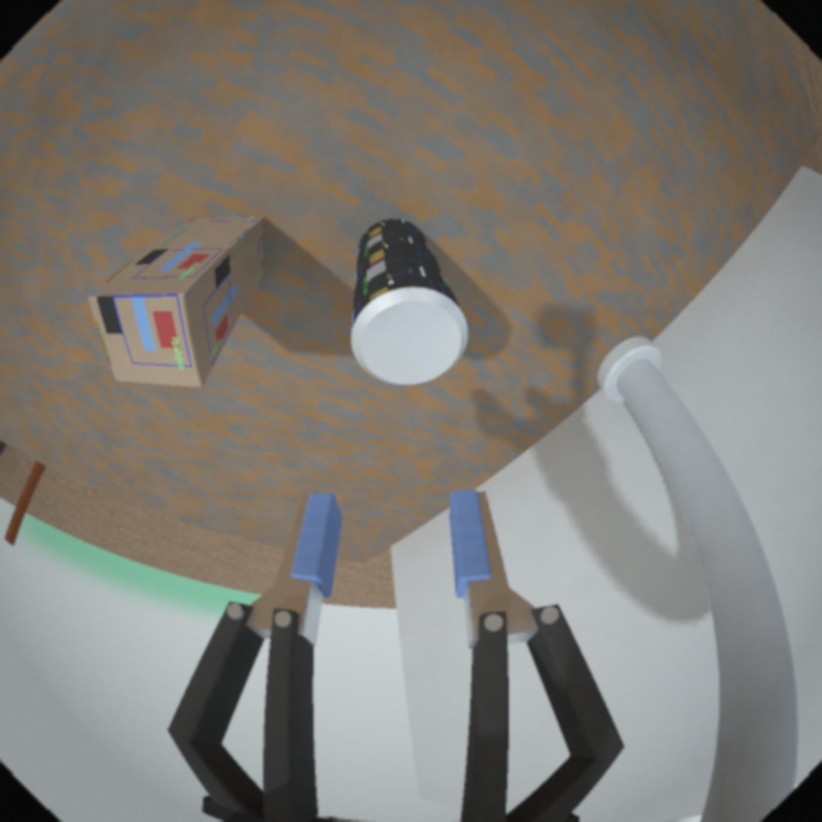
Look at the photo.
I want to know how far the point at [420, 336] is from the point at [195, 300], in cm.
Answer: 10.5
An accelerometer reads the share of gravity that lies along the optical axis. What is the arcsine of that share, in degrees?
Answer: 44
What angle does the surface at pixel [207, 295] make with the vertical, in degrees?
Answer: 0
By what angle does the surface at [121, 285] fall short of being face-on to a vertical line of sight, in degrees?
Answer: 90
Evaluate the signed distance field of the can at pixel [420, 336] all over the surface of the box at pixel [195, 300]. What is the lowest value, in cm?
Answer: 7.5
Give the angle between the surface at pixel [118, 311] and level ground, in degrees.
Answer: 0
